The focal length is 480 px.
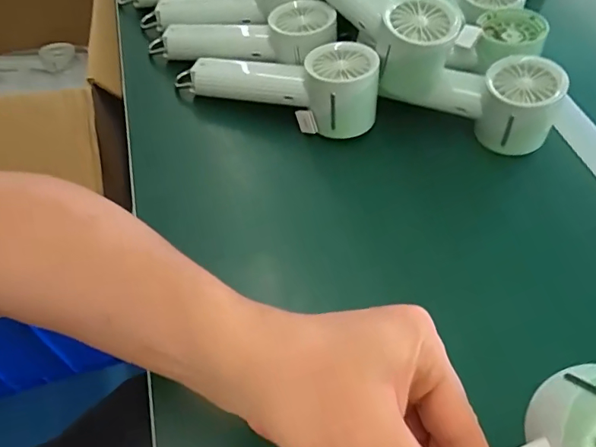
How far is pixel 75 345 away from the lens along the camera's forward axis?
3.115ft

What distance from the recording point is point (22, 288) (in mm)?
270

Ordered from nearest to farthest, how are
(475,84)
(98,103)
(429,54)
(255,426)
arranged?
(255,426)
(429,54)
(475,84)
(98,103)

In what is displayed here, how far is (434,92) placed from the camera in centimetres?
42.4

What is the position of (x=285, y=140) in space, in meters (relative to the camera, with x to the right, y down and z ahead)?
(-0.012, -0.078, 0.443)

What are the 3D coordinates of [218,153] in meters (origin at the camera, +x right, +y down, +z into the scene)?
(-0.077, -0.068, 0.459)

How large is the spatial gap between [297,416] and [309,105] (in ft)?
0.972

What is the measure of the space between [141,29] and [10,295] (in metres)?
0.357

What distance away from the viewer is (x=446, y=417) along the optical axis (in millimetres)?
209

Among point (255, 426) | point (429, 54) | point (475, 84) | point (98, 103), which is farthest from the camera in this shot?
point (98, 103)

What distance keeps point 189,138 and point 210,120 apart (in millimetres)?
30

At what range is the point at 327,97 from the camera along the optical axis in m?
0.398

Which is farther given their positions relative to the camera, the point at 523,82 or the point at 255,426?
the point at 523,82

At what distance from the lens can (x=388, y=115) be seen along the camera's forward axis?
444 mm

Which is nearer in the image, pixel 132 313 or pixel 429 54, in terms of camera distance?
pixel 132 313

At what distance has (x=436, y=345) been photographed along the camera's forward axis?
21.5 cm

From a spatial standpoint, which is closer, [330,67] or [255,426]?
[255,426]

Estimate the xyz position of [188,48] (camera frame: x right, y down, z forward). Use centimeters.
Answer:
(-11.1, -17.7, 47.6)

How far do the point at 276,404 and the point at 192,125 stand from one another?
34.2 centimetres

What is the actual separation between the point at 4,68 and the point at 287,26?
735 mm

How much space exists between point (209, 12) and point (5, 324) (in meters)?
0.722

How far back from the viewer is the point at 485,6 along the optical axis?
0.474 metres

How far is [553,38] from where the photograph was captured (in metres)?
1.105
